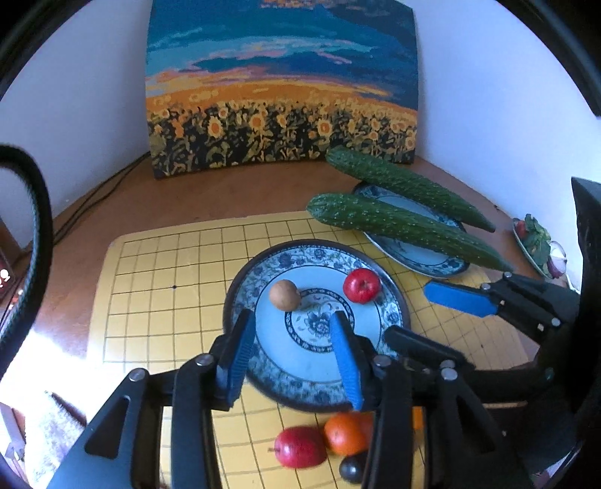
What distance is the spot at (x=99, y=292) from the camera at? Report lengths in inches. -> About 6.6 in.
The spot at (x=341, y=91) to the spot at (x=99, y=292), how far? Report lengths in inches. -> About 17.0 in.
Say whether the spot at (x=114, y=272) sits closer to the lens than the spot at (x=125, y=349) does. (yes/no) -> No.
